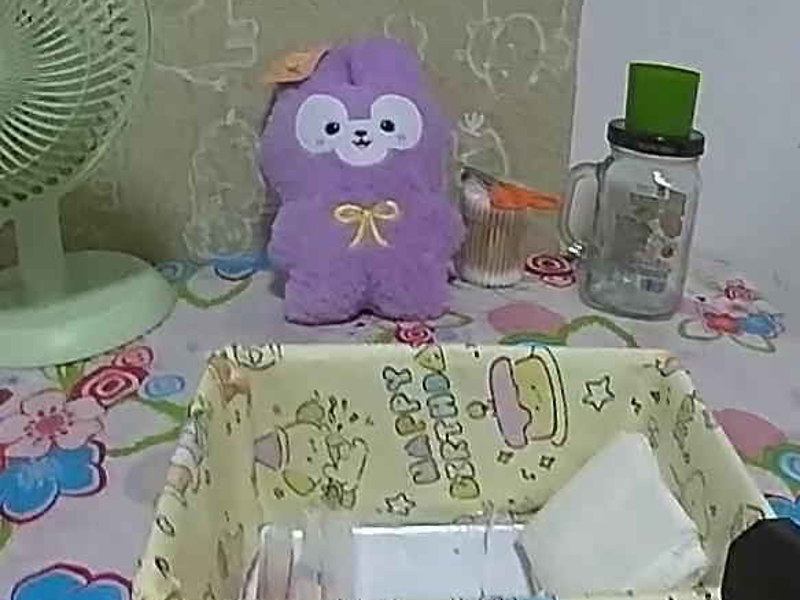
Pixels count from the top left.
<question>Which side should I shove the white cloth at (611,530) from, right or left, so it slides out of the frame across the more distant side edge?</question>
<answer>right</answer>
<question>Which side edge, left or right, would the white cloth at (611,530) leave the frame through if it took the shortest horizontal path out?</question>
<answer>right</answer>
